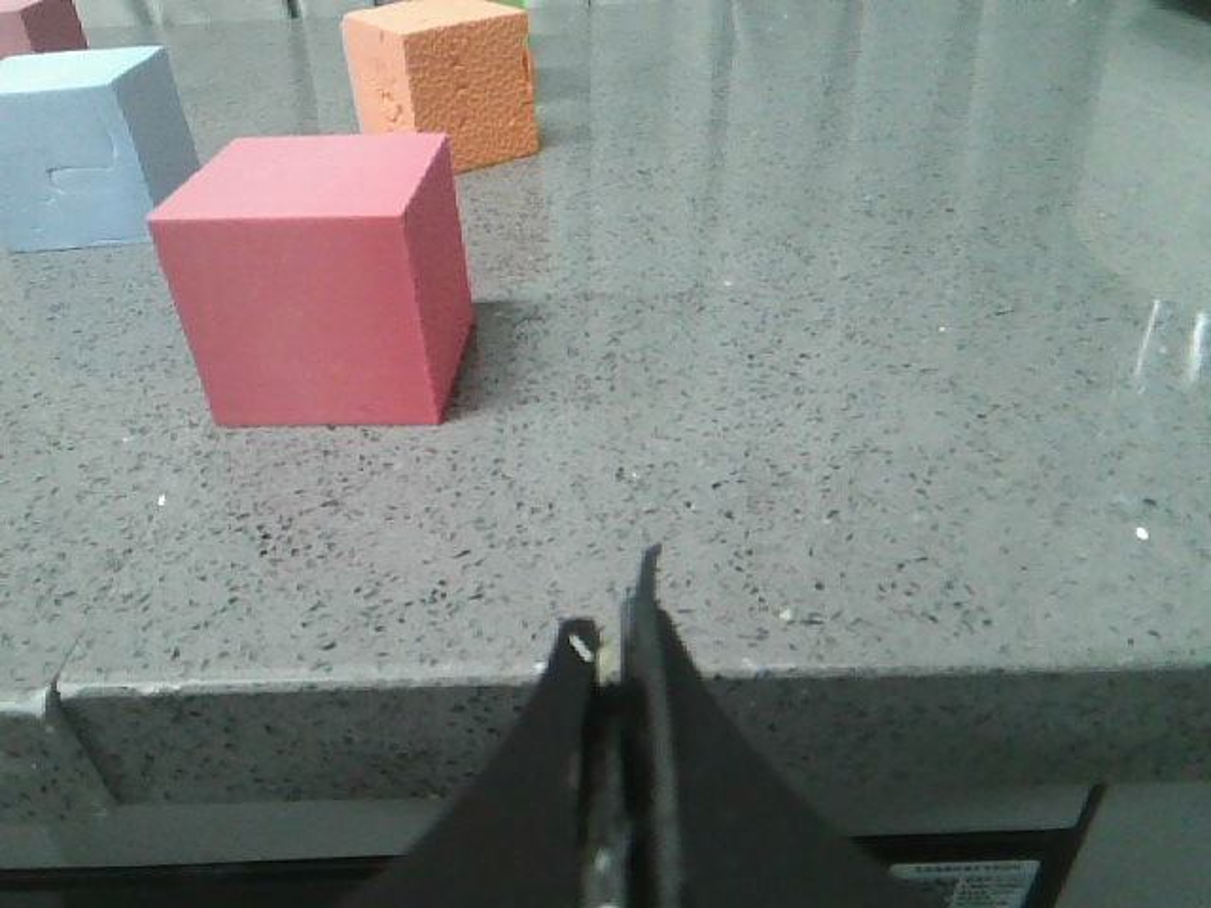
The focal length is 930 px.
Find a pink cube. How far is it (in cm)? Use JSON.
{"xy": [313, 260], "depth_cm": 22.6}
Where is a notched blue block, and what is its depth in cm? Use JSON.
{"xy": [95, 131], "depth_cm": 34.4}
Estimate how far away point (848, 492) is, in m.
0.221
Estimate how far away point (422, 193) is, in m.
0.238
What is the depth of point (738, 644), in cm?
18.4
